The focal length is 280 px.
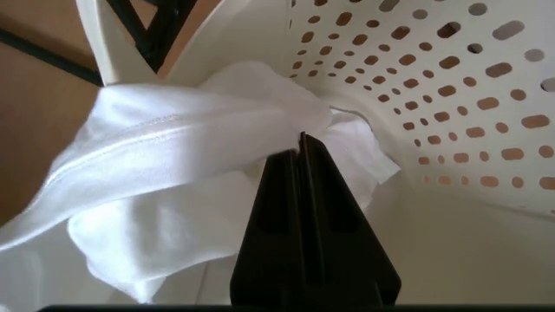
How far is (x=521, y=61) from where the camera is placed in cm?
26.1

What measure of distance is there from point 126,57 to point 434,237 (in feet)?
1.372

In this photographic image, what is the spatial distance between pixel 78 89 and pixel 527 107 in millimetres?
608

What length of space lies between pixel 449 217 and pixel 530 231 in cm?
9.5

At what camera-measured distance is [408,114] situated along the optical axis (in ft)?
1.399

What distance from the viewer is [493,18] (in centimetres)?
24.5

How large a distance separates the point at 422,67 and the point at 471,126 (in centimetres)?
9.8

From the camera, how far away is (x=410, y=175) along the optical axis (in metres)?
0.467

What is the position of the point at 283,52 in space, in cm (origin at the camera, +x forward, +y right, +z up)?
(31.5, 1.0, 11.7)

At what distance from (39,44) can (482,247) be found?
2.301 feet

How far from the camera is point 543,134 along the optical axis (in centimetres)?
28.3

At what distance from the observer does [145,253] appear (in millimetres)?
142

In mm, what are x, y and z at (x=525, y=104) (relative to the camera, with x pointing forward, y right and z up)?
(283, 257, 53)

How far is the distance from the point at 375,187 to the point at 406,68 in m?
0.216

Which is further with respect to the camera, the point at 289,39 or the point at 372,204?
the point at 372,204

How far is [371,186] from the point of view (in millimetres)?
490

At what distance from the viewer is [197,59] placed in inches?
8.43

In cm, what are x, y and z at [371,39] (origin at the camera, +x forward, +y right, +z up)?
(32.6, 11.4, 13.7)

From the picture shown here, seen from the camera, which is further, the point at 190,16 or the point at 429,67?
the point at 190,16

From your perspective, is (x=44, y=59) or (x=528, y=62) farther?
(x=44, y=59)

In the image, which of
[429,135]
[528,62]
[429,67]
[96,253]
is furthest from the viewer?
[429,135]

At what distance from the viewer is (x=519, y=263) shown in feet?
0.943

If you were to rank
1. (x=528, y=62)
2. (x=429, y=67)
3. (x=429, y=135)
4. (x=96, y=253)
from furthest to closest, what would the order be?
(x=429, y=135), (x=429, y=67), (x=528, y=62), (x=96, y=253)
